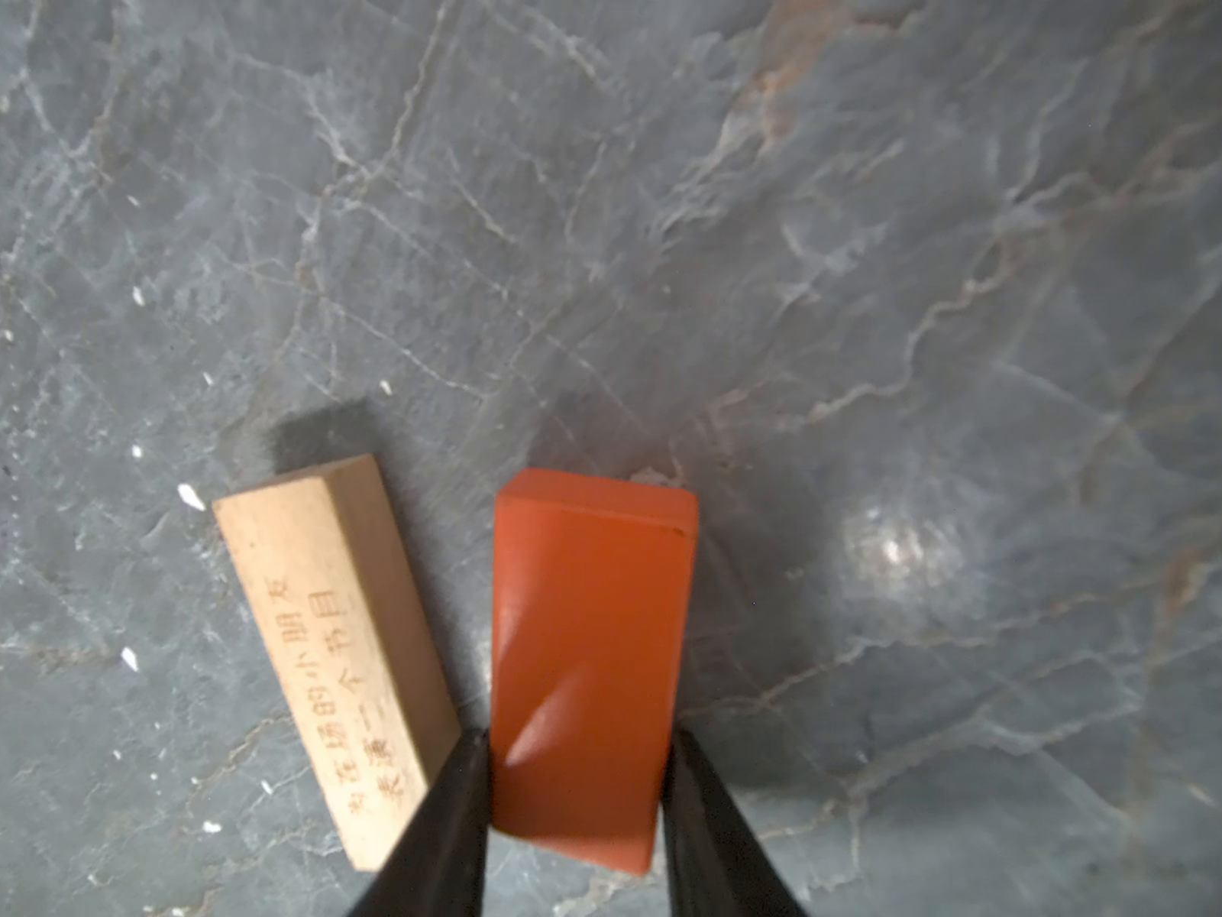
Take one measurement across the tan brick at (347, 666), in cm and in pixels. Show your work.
Physical size: about 2.8 cm
Opposite edges: (283, 690), (430, 637)
Apparent size = sqrt((430 - 283)^2 + (690 - 637)^2) = 156 px
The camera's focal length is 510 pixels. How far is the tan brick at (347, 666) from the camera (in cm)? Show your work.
Distance from the camera = focal length * physical size / apparent size = 510 * 2.8 / 156 = 9.2 cm
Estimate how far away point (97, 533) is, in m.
0.120
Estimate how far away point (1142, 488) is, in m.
0.072
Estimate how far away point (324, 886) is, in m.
0.135
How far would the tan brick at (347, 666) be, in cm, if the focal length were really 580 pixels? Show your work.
Distance from the camera = focal length * physical size / apparent size = 580 * 2.8 / 156 = 10.4 cm
